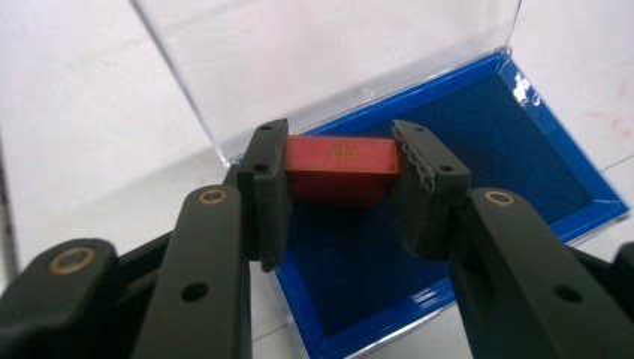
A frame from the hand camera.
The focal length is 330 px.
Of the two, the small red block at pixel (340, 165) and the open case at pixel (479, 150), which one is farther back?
open case
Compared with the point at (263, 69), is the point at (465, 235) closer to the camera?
yes
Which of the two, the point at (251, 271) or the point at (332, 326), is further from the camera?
point at (251, 271)
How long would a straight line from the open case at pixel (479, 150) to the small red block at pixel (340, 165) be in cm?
6.8
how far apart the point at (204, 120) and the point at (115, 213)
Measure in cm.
5.7
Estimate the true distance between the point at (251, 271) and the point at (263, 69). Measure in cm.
9.9
